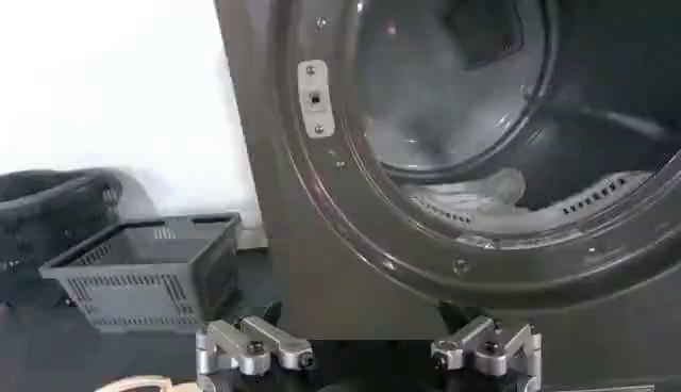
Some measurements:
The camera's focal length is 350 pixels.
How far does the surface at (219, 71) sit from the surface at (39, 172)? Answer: 485 mm
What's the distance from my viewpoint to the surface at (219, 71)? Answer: 707 mm
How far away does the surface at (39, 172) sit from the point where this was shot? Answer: 789 mm
